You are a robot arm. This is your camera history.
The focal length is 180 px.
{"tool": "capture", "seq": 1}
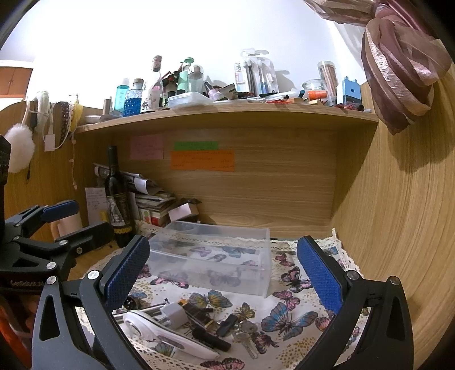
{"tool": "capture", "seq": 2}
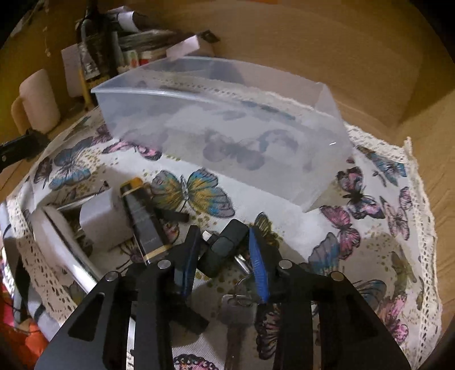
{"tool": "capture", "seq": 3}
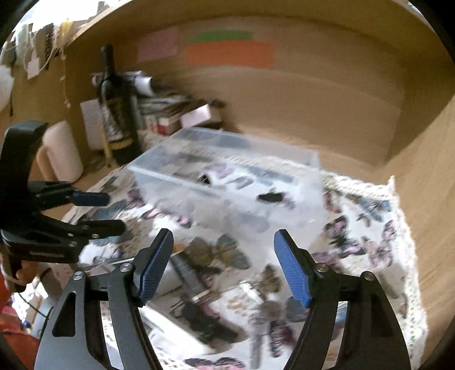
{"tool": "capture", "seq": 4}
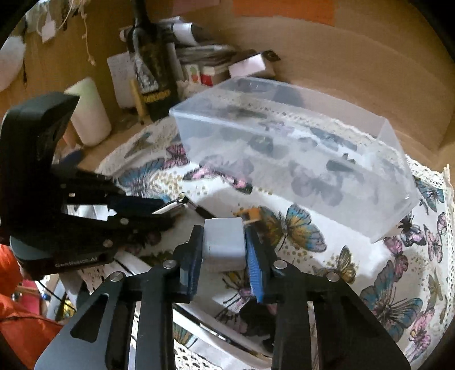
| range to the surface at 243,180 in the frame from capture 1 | 53 centimetres |
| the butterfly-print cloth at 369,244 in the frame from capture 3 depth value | 20 centimetres |
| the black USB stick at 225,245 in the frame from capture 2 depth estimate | 11 centimetres |
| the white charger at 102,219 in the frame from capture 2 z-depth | 9 centimetres |
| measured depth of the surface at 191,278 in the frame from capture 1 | 31 centimetres |
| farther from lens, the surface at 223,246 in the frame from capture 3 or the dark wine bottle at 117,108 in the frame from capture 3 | the dark wine bottle at 117,108 in the frame from capture 3 |
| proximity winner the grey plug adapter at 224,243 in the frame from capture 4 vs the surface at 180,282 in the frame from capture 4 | the surface at 180,282 in the frame from capture 4 |
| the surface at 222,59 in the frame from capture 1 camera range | 47 centimetres |
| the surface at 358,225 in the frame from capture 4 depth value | 13 centimetres |
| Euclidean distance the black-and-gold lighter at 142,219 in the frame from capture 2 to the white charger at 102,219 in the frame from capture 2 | 3 centimetres |
